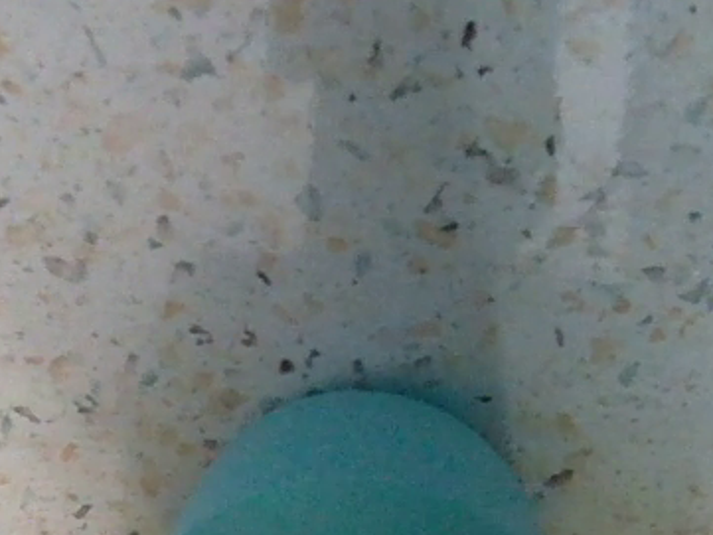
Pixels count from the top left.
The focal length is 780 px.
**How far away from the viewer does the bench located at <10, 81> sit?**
~80 mm.

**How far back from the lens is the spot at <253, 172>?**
~81 mm.

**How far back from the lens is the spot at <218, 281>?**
~84 mm.

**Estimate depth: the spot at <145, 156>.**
~81 mm.

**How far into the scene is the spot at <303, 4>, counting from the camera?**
~77 mm.

